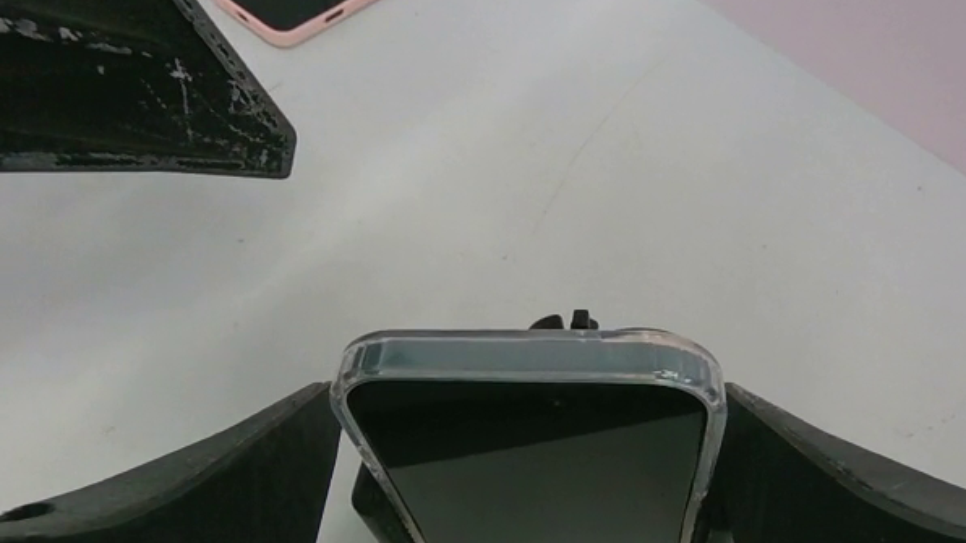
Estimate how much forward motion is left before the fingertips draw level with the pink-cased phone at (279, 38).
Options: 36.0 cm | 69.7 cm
36.0 cm

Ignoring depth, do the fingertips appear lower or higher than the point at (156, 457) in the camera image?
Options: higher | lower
higher

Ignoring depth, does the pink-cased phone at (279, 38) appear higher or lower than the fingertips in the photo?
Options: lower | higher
higher

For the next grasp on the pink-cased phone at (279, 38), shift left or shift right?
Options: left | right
left

